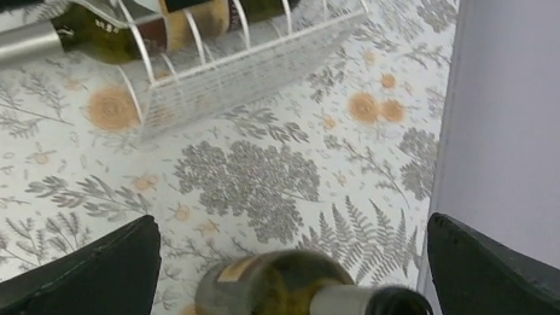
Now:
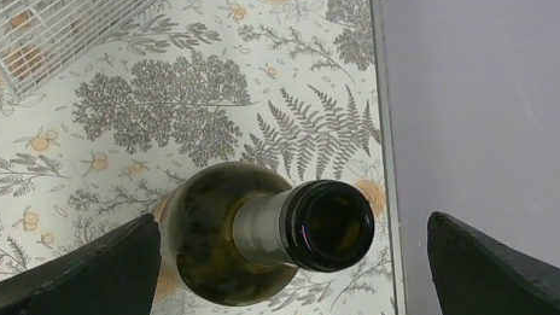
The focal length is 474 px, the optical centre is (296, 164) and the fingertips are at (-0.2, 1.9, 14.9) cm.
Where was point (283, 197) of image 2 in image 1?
[363, 289]
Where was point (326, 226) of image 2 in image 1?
out of view
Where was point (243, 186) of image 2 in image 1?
[318, 272]
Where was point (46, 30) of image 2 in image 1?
[177, 97]
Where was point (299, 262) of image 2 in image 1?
out of view
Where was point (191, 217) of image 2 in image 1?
[270, 285]
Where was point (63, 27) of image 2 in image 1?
[190, 97]
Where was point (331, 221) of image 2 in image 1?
out of view
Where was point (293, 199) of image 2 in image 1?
[379, 293]
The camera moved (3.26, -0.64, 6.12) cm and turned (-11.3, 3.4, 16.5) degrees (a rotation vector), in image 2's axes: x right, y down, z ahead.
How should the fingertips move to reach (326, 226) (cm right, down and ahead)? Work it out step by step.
Same point in image 1: out of view, so can't triangulate
Depth by eye ≈ 14.6 cm
Right of the camera = (x - centre x) × depth / focal length = (326 - 296) × 14.6 / 474 = 0.9 cm
Down from the camera = (y - centre y) × depth / focal length = (226 - 164) × 14.6 / 474 = 1.9 cm
From the fingertips = (right, down, depth) - fingertips = (0.9, 1.9, 14.6) - (-0.2, 1.9, 14.9) = (1.1, 0.0, -0.3) cm
Would the fingertips close on that exact spot? yes
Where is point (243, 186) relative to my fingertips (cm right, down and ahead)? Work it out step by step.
Same point in image 1: (318, 272)
Lens distortion: small
Corrected for the turn = (318, 272) rotated by (11.3, -3.4, -16.5) degrees = (306, 171)
Disparity in x = 306 - 243 = 63 px
Pixels from centre = 306 - 296 = 10 px
Depth = (focal length × move right - pixels from centre × move ahead) / disparity = (474 × 3.26 - 10 × 6.12) / 63 = (1545.24 - 61.2) / 63 = 1484.04 / 63 = 23.6 cm
Right of the camera = (x - centre x) × depth / focal length = (243 - 296) × 23.6 / 474 = -2.6 cm
Down from the camera = (y - centre y) × depth / focal length = (186 - 164) × 23.6 / 474 = 1.1 cm
From the fingertips = (right, down, depth) - fingertips = (-2.6, 1.1, 23.6) - (-0.2, 1.9, 14.9) = (-2.4, -0.8, 8.7) cm
Would the fingertips close on that exact spot? no
